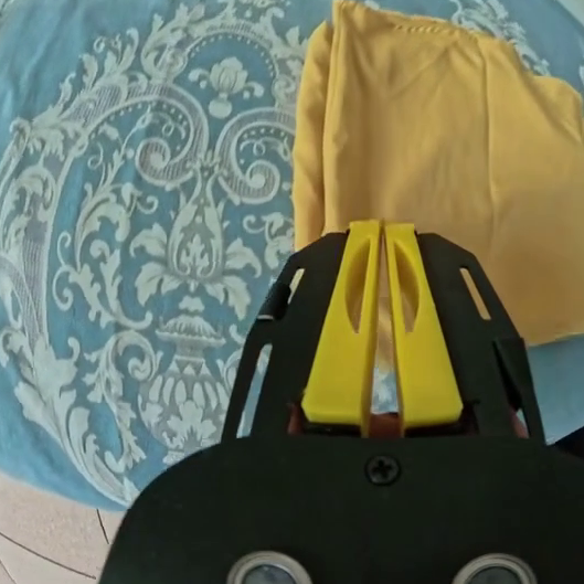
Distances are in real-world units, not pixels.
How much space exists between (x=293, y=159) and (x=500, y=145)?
24.6 cm

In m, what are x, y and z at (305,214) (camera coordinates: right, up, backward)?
(0.009, 0.056, -0.225)

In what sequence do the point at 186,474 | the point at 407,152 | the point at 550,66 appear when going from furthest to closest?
1. the point at 550,66
2. the point at 407,152
3. the point at 186,474

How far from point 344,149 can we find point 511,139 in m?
0.232

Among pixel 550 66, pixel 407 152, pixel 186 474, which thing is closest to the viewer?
pixel 186 474

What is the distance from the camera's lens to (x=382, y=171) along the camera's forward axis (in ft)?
0.799

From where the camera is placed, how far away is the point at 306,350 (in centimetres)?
8.0

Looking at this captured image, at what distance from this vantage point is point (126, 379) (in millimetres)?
206

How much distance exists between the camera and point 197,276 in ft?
0.724

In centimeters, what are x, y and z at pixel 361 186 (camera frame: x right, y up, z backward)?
(5.4, 8.6, -23.7)

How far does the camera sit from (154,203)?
0.217 meters

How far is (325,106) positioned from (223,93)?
0.088 meters

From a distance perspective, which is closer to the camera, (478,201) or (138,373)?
(138,373)

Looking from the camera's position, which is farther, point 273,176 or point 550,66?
point 550,66

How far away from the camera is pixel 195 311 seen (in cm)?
21.9

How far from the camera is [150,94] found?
0.711ft

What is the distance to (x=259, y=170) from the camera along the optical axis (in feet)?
0.761

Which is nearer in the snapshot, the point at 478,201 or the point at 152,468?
the point at 152,468

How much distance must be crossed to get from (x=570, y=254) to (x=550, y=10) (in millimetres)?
663

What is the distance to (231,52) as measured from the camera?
0.230 meters

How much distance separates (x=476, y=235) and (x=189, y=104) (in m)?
0.289

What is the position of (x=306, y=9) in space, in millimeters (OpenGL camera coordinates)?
(-7, 293, -243)

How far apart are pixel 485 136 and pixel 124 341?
15.43 inches
